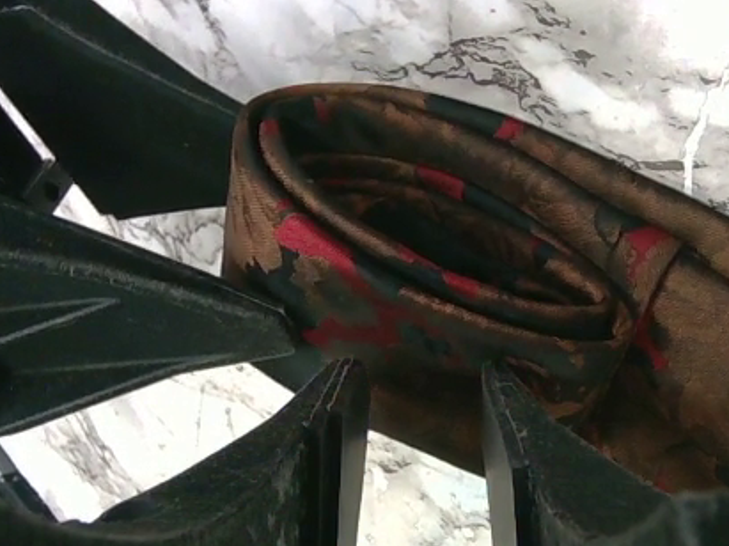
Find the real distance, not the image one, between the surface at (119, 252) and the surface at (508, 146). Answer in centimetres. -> 8.6 cm.
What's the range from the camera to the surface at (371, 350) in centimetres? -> 14.6 cm.
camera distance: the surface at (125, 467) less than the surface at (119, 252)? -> No.
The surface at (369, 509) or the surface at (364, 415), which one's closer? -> The surface at (364, 415).
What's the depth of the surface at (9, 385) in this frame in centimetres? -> 16.5 cm.
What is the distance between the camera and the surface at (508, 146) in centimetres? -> 15.9 cm.
